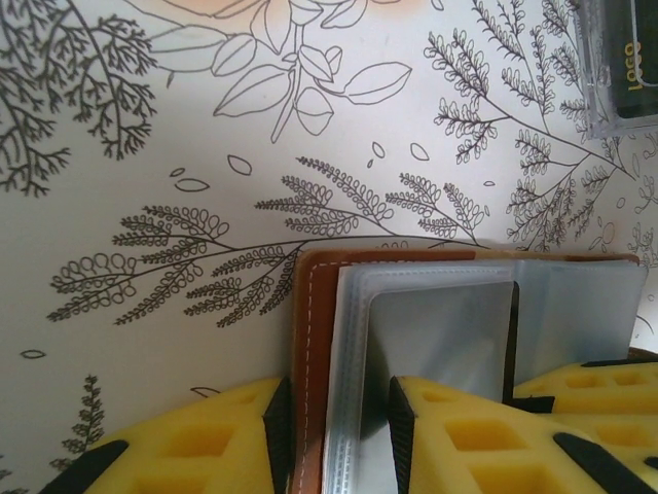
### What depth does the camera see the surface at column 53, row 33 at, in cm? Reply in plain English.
The depth of the surface at column 53, row 33 is 6.3 cm.

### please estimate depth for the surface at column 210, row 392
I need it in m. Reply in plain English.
Along the camera's viewing axis, the surface at column 210, row 392 is 0.085 m out.

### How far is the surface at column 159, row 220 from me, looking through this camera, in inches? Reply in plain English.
The camera sees the surface at column 159, row 220 at a depth of 2.9 in.

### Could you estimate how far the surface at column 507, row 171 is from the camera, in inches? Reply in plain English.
Measured from the camera, the surface at column 507, row 171 is 4.8 in away.

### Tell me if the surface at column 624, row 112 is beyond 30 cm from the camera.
Nope

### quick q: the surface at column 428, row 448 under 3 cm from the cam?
Nope

